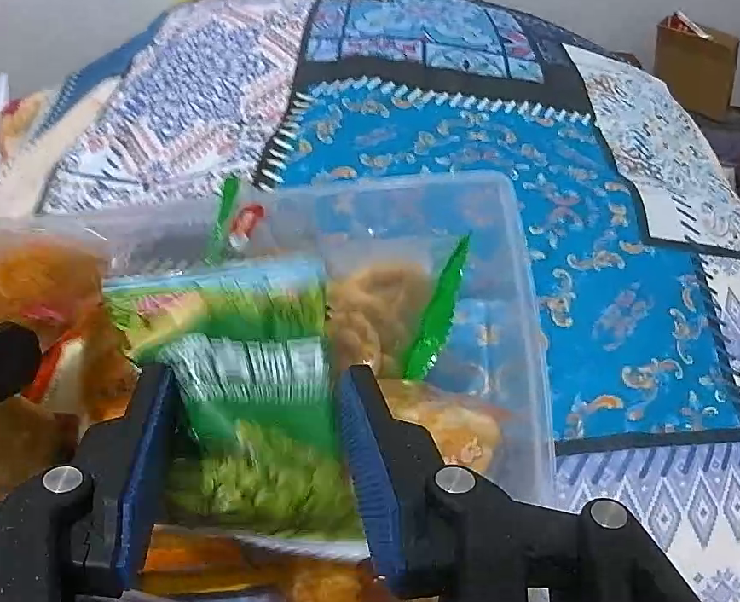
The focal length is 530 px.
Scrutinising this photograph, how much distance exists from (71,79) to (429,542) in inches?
27.10

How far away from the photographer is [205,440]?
0.11 meters

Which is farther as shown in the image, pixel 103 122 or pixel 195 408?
pixel 103 122

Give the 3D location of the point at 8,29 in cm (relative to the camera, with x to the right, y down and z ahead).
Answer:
(-97.7, -76.2, 107.3)

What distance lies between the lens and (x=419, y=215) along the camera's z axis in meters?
0.18

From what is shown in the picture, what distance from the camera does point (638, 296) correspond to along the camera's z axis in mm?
234

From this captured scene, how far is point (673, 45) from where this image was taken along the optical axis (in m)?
0.89

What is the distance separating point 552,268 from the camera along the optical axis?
24.7 centimetres

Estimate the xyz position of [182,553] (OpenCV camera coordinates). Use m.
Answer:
(-0.056, 0.084, 0.150)

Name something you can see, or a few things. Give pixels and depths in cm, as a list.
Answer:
- green packet [259, 370]: 11.3 cm

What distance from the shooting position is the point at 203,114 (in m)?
0.36

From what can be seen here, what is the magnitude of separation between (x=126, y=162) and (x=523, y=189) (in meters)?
0.27

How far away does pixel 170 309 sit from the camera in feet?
0.37

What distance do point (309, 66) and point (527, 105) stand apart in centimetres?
16.4

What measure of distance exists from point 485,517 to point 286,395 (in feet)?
0.18

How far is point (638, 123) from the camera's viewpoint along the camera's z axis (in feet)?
1.14

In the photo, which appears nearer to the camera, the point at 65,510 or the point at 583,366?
the point at 65,510

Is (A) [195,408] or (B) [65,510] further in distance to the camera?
(A) [195,408]
